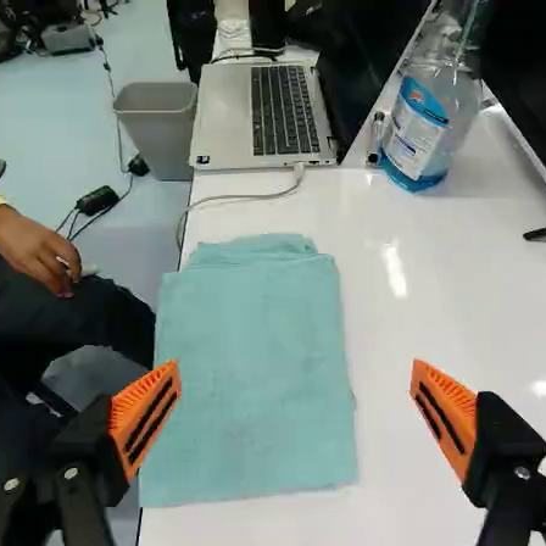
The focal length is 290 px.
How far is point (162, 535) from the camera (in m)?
0.224
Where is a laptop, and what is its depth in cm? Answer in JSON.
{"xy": [267, 115], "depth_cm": 48.9}
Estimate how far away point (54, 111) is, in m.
1.918
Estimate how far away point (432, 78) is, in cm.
32.3
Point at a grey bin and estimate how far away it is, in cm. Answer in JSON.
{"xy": [155, 112], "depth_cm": 122.4}
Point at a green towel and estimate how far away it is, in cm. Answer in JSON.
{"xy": [258, 425], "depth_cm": 25.6}
